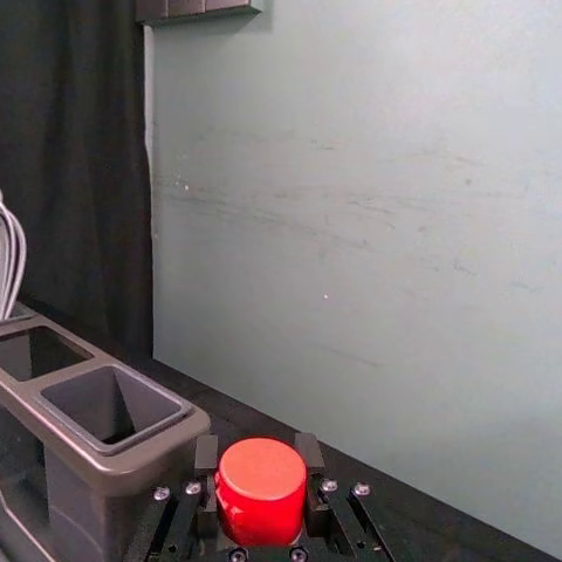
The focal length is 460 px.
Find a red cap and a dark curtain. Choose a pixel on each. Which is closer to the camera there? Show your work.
Red cap: pixel (262, 478), depth ≈ 13.4 cm
Dark curtain: pixel (4, 105), depth ≈ 80.3 cm
Compare the depths: 13.4 < 80.3
Answer: red cap
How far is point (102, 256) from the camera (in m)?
0.982
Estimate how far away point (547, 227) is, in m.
0.556
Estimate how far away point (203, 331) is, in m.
0.969
